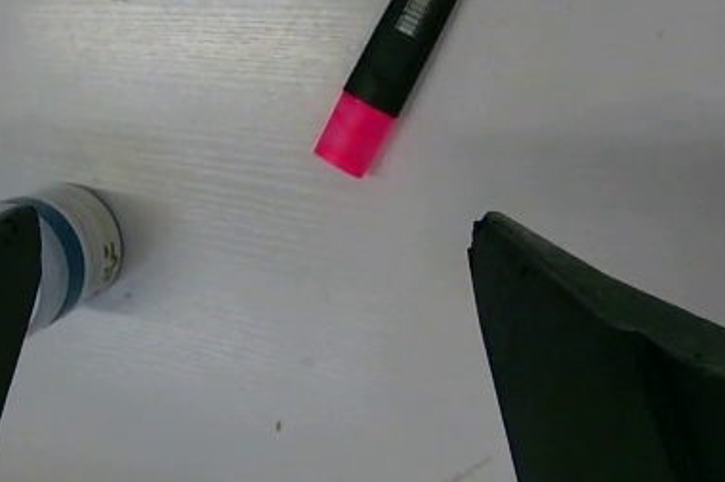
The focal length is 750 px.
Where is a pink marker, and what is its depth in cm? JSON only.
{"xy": [399, 50], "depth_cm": 32.4}
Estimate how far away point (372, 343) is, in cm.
35.7
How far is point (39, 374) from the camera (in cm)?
41.4
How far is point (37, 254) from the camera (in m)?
0.149
